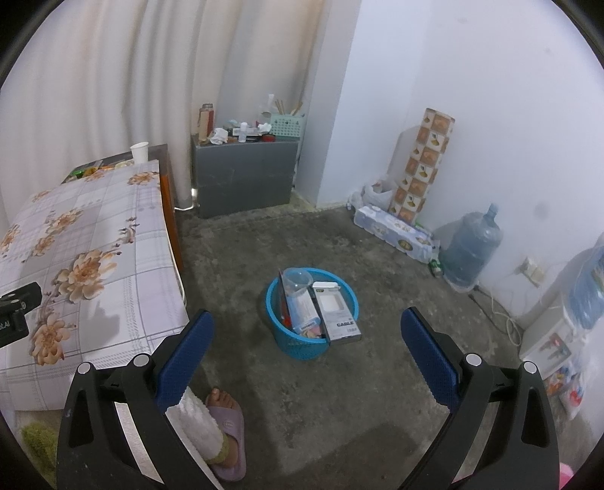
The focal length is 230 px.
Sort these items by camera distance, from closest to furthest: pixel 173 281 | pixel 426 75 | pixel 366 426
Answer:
pixel 173 281 < pixel 366 426 < pixel 426 75

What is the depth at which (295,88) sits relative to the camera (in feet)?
4.02

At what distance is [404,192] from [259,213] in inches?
33.72

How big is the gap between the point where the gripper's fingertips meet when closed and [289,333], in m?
0.43

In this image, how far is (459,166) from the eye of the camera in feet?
3.54

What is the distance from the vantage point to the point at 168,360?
62 mm

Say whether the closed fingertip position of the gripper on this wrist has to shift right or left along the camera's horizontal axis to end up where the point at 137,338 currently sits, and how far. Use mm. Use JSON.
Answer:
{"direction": "left", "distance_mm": 187}

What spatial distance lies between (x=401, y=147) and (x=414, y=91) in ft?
1.39

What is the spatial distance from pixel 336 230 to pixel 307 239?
201 millimetres

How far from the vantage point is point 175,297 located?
244mm

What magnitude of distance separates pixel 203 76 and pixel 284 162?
0.69m

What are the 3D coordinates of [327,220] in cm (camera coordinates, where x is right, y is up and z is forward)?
(12.7, 16.6, 135.0)

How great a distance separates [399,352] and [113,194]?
1007 mm

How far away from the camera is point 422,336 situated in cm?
8.2

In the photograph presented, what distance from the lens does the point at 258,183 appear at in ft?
3.99

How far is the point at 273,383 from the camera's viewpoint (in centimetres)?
60.6

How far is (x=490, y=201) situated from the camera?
973mm

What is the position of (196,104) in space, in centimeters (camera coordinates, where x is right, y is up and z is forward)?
(-59.4, 79.1, 100.7)

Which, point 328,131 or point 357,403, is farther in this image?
point 328,131

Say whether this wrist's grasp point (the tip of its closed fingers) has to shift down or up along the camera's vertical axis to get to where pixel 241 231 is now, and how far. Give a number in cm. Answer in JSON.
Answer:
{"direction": "up", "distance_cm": 12.5}

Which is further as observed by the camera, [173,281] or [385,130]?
[385,130]

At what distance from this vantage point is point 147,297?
23.1cm

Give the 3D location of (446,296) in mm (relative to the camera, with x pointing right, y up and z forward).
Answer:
(713, -239, 1018)

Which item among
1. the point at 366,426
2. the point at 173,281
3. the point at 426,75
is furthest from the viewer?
the point at 426,75

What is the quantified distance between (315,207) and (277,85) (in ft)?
2.66

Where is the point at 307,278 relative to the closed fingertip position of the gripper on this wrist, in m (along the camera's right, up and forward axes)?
(0.004, -0.046, 0.518)

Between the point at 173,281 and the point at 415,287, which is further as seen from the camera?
the point at 415,287
